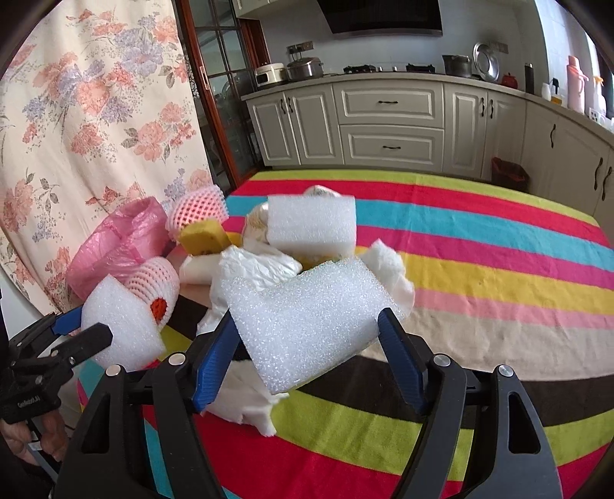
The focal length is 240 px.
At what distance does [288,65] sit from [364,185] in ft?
5.965

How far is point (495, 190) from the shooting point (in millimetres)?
314

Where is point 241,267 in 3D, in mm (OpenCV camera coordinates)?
(-57, 12, 198)

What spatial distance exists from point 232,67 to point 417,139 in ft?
5.640

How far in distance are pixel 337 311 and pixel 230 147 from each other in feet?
7.050

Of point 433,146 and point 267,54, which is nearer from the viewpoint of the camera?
point 433,146

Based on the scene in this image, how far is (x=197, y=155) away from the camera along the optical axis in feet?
2.043

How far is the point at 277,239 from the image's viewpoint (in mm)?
217

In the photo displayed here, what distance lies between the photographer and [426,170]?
1.441 metres

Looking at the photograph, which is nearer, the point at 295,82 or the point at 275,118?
the point at 295,82

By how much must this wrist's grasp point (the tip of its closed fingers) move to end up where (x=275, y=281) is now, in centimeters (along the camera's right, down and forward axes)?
(-2.9, -1.3, 7.3)

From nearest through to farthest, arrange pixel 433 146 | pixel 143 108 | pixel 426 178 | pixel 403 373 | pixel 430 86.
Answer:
pixel 403 373, pixel 426 178, pixel 143 108, pixel 430 86, pixel 433 146

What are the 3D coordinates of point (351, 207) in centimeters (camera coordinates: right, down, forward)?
(4.0, -4.3, 21.8)

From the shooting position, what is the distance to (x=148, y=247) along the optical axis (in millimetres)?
320

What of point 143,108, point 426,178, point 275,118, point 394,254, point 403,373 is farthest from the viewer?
point 275,118

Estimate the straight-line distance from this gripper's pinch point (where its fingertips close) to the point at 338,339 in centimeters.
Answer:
2.8

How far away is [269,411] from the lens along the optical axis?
5.73 inches

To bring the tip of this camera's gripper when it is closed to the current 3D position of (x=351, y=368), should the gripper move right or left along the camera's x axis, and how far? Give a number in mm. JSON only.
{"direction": "right", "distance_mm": 34}

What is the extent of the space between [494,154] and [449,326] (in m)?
1.605

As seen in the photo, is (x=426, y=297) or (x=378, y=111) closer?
(x=426, y=297)

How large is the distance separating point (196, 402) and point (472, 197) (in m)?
0.418

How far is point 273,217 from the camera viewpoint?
0.224 meters

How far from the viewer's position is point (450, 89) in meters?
0.980

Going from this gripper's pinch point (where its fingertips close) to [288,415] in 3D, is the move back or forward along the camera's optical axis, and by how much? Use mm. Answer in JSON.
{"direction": "forward", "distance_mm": 24}

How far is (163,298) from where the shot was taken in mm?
211

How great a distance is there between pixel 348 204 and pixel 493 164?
149.6 cm

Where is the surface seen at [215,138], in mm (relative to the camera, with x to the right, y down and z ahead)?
(-762, -949, 1686)
